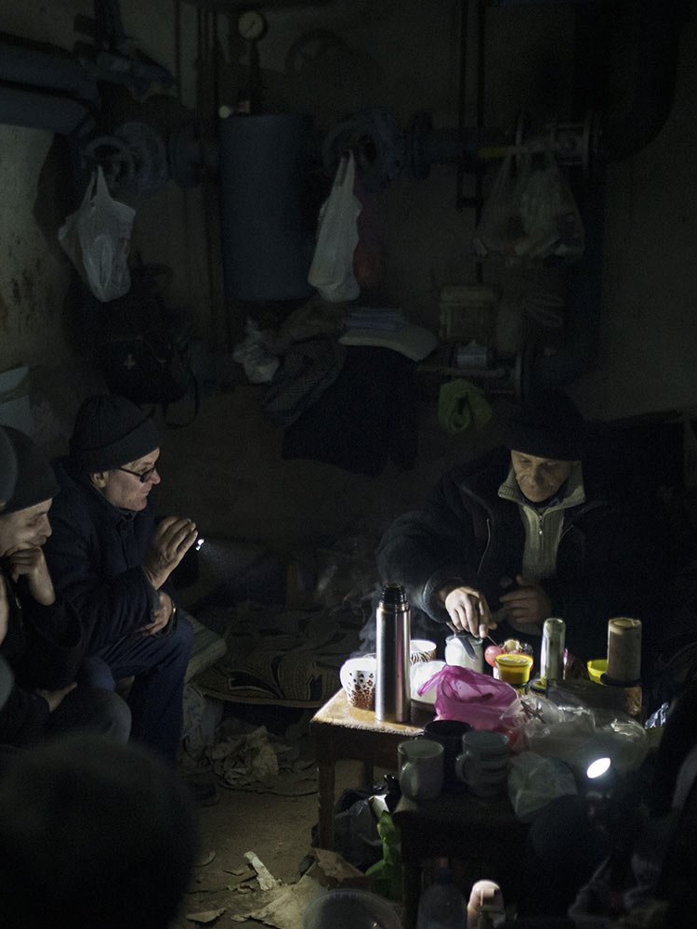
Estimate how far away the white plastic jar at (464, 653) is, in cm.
364.5
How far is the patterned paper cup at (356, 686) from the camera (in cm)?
359.0
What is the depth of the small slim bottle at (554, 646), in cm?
350.2
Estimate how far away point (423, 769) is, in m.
3.006
